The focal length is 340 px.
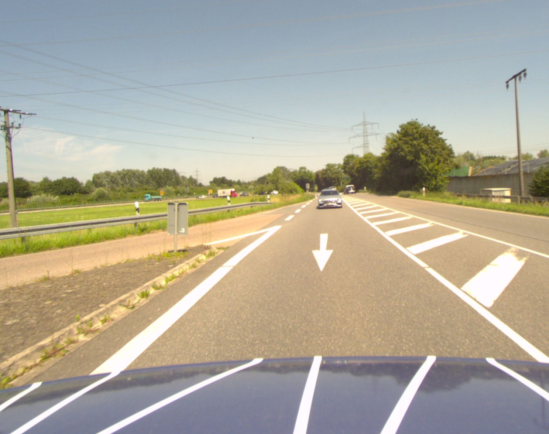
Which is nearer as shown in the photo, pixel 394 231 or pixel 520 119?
pixel 394 231

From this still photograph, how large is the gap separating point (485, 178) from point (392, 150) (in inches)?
716

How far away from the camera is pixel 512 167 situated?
44021 mm

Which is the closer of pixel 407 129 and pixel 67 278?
pixel 67 278

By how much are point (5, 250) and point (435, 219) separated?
51.6 ft

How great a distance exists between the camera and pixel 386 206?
77.2 feet

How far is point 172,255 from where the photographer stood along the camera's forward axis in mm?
9609

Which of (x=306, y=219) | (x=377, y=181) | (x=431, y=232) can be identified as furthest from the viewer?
(x=377, y=181)

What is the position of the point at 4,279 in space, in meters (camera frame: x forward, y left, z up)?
(8.34, 5.76, -1.32)

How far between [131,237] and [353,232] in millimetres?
8788

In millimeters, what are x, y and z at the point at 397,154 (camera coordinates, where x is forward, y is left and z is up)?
(38699, -15135, 7618)

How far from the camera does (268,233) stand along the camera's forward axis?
13024 mm

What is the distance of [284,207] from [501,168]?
36.9 m

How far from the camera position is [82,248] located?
12.6m

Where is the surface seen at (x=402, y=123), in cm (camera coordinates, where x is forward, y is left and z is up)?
(3992, -1648, 1178)

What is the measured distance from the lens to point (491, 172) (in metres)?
46.6

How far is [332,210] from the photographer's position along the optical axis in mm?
23223

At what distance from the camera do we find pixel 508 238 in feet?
29.1

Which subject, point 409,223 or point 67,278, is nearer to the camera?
point 67,278

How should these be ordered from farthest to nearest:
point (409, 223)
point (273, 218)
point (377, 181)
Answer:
1. point (377, 181)
2. point (273, 218)
3. point (409, 223)

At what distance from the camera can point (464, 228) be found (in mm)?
11263

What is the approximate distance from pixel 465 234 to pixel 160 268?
28.8 ft

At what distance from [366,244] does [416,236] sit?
1.87m
